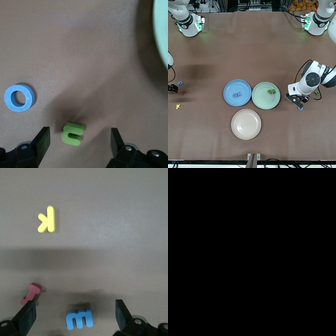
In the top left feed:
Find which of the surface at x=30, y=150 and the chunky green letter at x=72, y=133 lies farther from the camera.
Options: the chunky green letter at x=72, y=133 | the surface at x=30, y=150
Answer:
the chunky green letter at x=72, y=133
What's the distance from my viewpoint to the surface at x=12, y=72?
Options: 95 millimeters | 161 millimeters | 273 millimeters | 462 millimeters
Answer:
161 millimeters
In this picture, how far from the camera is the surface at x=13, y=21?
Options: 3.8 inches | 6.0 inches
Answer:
6.0 inches
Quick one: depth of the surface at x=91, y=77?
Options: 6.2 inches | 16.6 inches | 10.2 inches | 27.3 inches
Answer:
6.2 inches
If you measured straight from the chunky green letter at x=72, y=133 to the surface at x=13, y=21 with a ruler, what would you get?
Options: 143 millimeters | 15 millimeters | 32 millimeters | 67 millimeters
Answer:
143 millimeters
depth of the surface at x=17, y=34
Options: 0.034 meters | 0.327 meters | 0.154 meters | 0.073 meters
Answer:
0.154 meters
